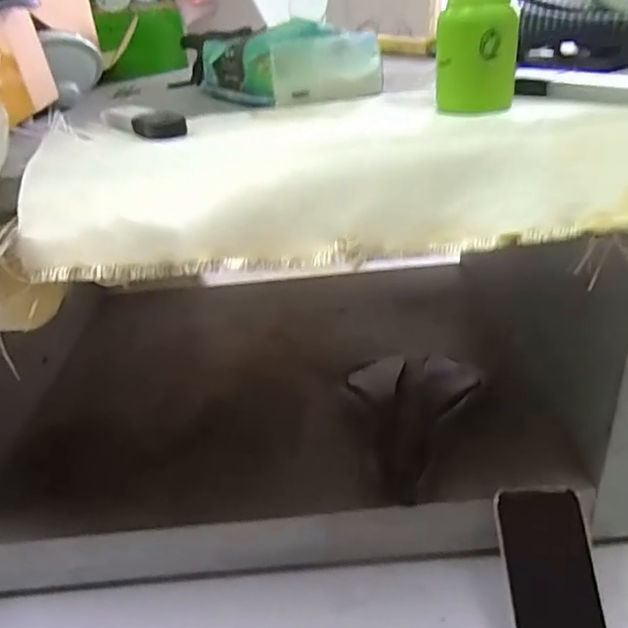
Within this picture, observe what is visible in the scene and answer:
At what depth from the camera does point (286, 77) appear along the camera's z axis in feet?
1.365

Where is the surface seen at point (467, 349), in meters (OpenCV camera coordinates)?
(0.194, 0.045, 0.707)

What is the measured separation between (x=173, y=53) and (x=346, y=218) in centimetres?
58.3

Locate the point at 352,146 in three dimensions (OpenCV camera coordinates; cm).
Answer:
(2.3, -9.9, 33.2)

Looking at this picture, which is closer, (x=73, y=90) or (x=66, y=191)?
(x=66, y=191)

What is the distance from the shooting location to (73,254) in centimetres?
31.6

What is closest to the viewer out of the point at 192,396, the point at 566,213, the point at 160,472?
the point at 566,213

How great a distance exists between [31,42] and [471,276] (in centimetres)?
65.0

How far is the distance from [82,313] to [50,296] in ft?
1.839

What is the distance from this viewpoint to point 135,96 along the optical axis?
0.591 metres

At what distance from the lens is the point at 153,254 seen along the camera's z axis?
0.314 meters

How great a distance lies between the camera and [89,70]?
555 millimetres

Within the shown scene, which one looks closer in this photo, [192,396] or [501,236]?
[501,236]

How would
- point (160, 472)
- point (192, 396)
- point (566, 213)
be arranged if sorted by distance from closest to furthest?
point (566, 213)
point (160, 472)
point (192, 396)

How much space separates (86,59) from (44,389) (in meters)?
0.398

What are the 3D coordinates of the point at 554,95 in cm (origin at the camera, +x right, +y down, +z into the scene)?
(16.2, -14.7, 37.3)

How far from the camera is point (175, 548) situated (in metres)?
0.538

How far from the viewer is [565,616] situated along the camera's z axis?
0.465 m

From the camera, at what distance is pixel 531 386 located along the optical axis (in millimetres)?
618

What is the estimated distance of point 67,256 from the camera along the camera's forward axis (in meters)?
0.315

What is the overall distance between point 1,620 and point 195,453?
0.771 ft

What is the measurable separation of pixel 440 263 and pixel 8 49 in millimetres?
672

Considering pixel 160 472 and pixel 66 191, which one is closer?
pixel 66 191
